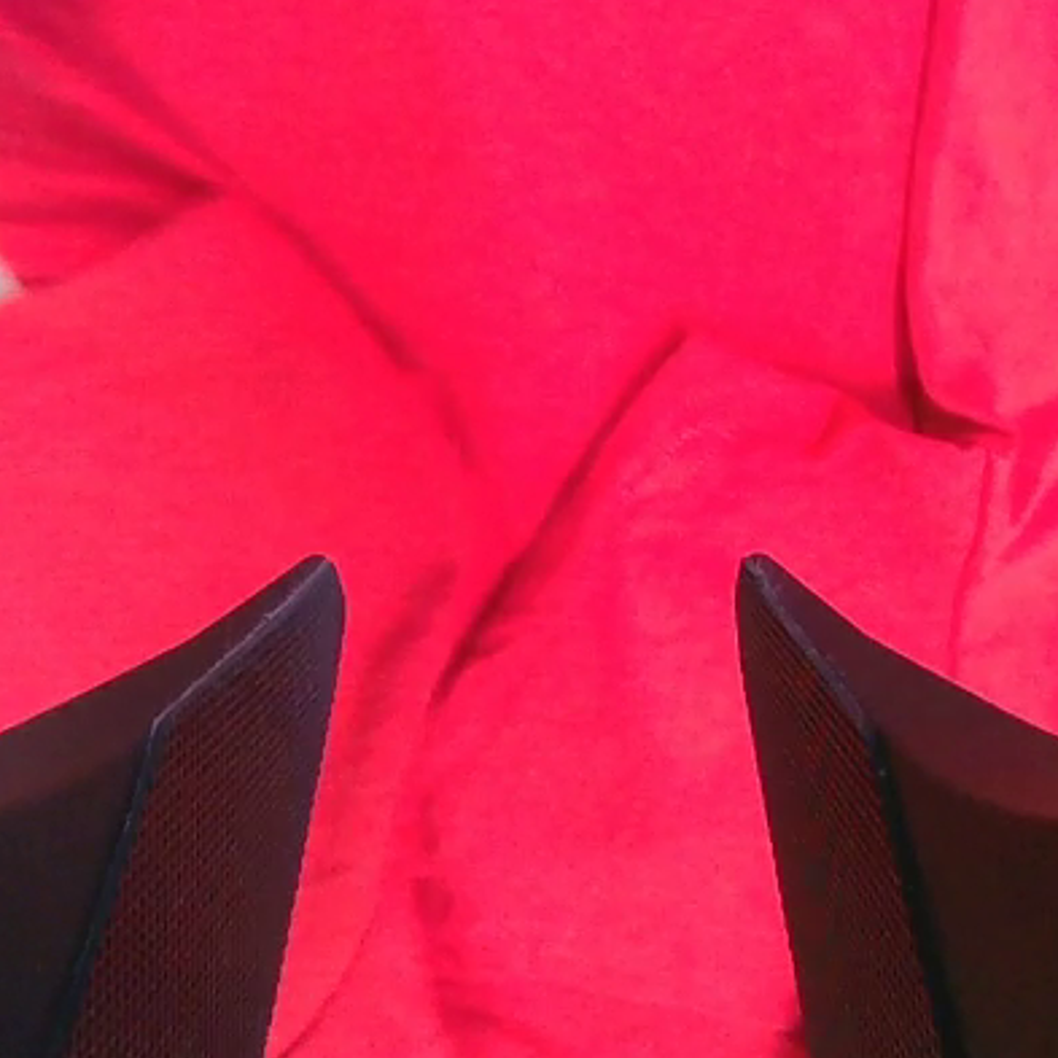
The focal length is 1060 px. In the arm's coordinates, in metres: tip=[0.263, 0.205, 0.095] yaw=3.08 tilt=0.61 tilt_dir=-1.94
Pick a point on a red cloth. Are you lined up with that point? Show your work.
Red cloth: pixel (534, 205)
Going straight down, the gripper lands at: (469, 430)
Error right in the image ≈ 0.014 m
Error up in the image ≈ 0.046 m
Image right, in the arm's axes = (cos(yaw), sin(yaw)) = (cos(3.08), sin(3.08)) = (-0.998, 0.062)
Image up, in the arm's axes = (-sin(yaw), cos(yaw)) = (-0.062, -0.998)
Move = error right × image right + error up × image up = 0.014 × (-0.998, 0.062) + 0.046 × (-0.062, -0.998) = (-0.017, -0.045) m
New position = tip + move = (0.263, 0.205) + (-0.017, -0.045) = (0.246, 0.160) m
Length of the move = √((-0.017)² + (-0.045)²) = 0.048 m
Lined up (within 0.02 m)? 0.048 ≥ 0.02, so no
